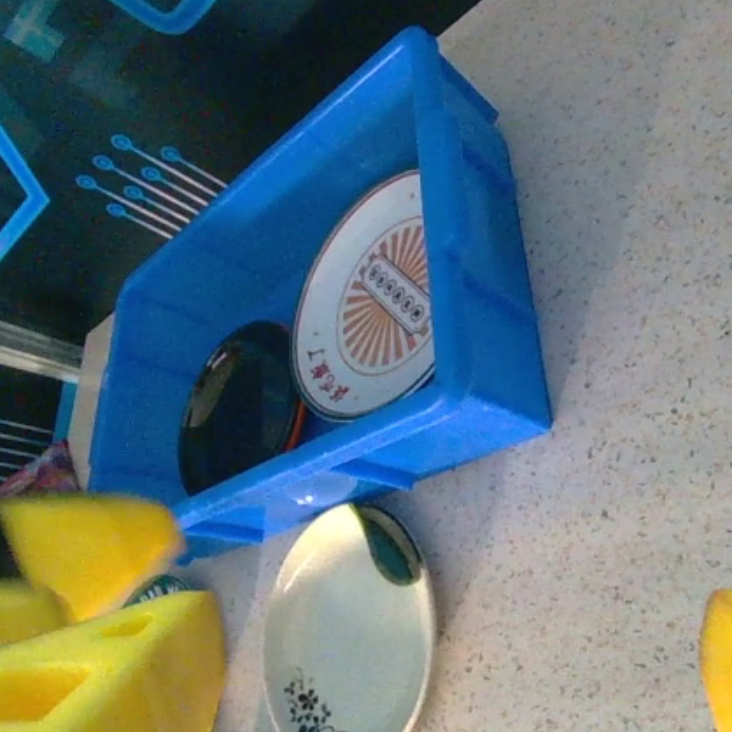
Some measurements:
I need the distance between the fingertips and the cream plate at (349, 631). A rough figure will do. The fingertips are 355 millimeters from the cream plate at (349, 631).
